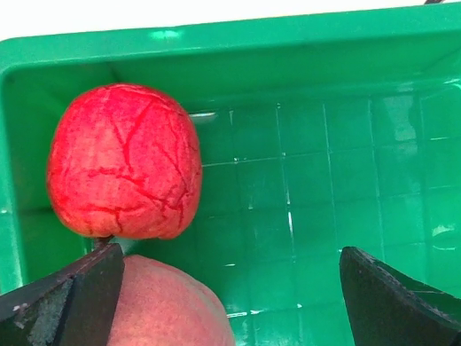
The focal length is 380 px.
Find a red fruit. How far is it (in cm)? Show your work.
Location: (123, 168)
Opposite edges: (123, 236), (126, 84)
Size in pixels = sqrt((126 - 123)^2 + (236 - 84)^2) = 152 px
Actual size ≈ 5.7 cm
Distance = focal length * actual size / size in pixels = 380 * 5.7 / 152 = 14.2 cm
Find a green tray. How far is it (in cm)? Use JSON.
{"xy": [394, 121], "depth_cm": 20.7}
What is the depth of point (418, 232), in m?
0.21
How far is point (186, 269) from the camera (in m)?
0.20
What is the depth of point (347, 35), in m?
0.14
